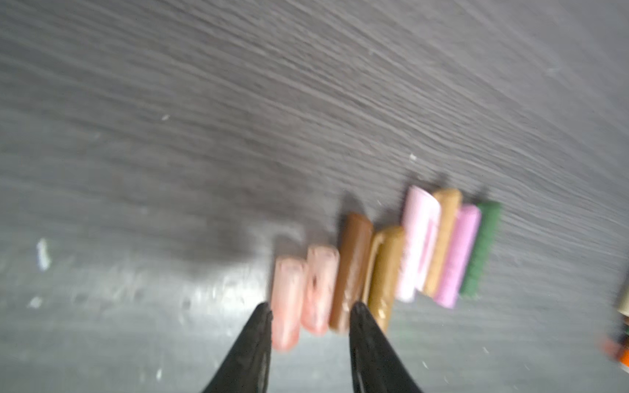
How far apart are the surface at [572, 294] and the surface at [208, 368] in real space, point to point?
Roughly 12.0 inches.
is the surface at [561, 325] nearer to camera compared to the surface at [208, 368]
No.
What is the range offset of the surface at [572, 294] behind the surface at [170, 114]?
Roughly 5.6 inches.
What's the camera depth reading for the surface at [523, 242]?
Roughly 7.4 inches.
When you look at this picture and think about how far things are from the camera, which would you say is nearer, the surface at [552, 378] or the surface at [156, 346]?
The surface at [156, 346].
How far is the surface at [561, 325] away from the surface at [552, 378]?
Roughly 2.3 inches.
